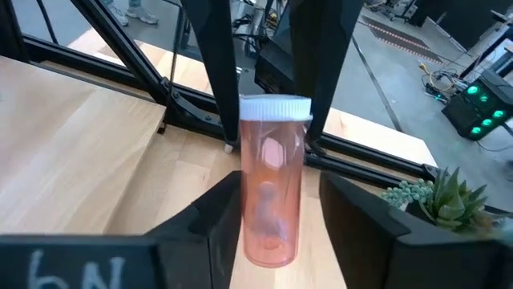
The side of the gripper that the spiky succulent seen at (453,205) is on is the right.
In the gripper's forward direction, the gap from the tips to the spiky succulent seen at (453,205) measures 17.8 cm.
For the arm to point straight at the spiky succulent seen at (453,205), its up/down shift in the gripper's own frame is 13.0 cm down.
